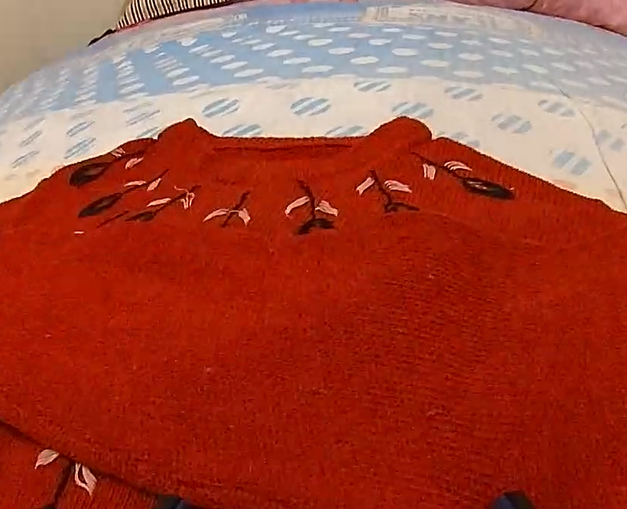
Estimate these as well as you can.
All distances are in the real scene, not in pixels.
[INFO] distance from pixel column 207, row 304 to pixel column 618, row 427: 12.7 centimetres
[INFO] range to pixel column 510, row 144: 27.6 centimetres
[INFO] estimated depth of pixel column 22, row 319: 15.5 centimetres
[INFO] larger camera distance pixel column 475, row 141 or pixel column 312, row 319: pixel column 475, row 141
[INFO] pixel column 596, row 137 or pixel column 207, row 304 nearer camera: pixel column 207, row 304
[INFO] estimated 3D distance, pixel column 312, row 319 to pixel column 475, row 141: 19.9 centimetres
